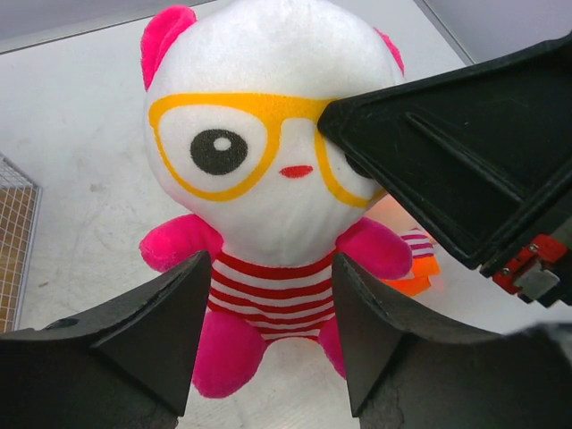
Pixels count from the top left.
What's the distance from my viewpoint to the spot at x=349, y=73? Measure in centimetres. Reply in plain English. From the lens, the spot at x=349, y=73 is about 13.2 centimetres away.
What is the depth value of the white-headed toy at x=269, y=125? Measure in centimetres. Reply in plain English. The white-headed toy at x=269, y=125 is at a depth of 13.4 centimetres.
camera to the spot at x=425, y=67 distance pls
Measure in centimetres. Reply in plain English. The camera is separated from the spot at x=425, y=67 by 58.4 centimetres.
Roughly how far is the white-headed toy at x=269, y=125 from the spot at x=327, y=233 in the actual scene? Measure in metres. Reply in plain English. Taking depth into account, the white-headed toy at x=269, y=125 and the spot at x=327, y=233 are 0.052 metres apart.
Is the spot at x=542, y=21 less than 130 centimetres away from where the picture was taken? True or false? True.
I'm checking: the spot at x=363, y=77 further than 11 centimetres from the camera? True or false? True.
